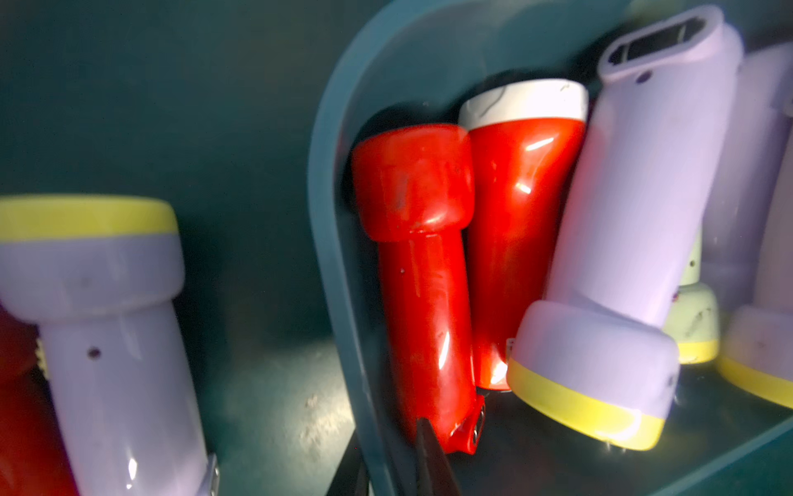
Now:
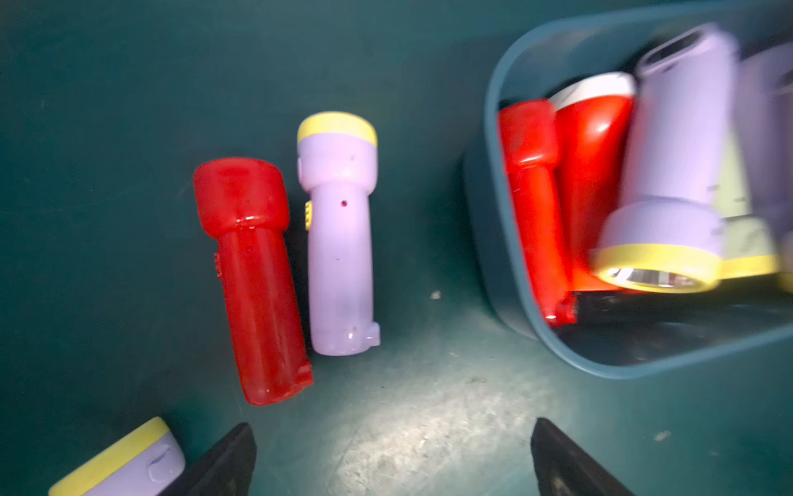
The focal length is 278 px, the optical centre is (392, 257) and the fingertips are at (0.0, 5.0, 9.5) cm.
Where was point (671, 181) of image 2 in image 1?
[619, 285]
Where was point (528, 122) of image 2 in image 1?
[416, 165]
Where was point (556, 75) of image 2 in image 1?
[480, 63]
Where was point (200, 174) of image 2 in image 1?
out of view
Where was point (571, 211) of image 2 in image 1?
[482, 283]
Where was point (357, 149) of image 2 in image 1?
[105, 258]
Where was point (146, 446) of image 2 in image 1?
out of view
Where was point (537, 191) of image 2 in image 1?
[428, 270]
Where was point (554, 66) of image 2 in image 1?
[475, 48]
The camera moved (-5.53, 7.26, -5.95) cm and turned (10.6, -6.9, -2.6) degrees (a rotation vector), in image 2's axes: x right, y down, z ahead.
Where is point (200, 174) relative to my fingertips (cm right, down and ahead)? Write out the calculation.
Same point in image 1: out of view, so can't triangulate
Depth by eye ≈ 14.2 cm
Right of the camera ≈ -9.9 cm
Down from the camera ≈ -4.0 cm
Offset = (right, down, depth) - fingertips = (-9.9, -4.0, 14.2) - (0.0, 5.0, 9.5) = (-9.9, -9.0, 4.7) cm
Between the fingers? no
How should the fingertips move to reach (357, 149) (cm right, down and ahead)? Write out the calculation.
Same point in image 1: (105, 258)
Lens distortion: small
Without the rotation = (105, 258) rotated by (-10.6, 6.9, 2.6) degrees = (163, 296)
Parallax in x = 163 - 357 = -194 px
Pixels from centre = 163 - 392 = -229 px
Depth = (focal length * move right - pixels from centre * move ahead) / parallax = (278 * (-5.53) - (-229) * (-5.95)) / (-194) = (-1537.34 - 1362.55) / (-194) = -2899.89 / (-194) = 14.9 cm
Right of the camera ≈ -1.9 cm
Down from the camera ≈ -5.4 cm
Offset = (right, down, depth) - fingertips = (-1.9, -5.4, 14.9) - (0.0, 5.0, 9.5) = (-1.9, -10.4, 5.4) cm
Between the fingers? no
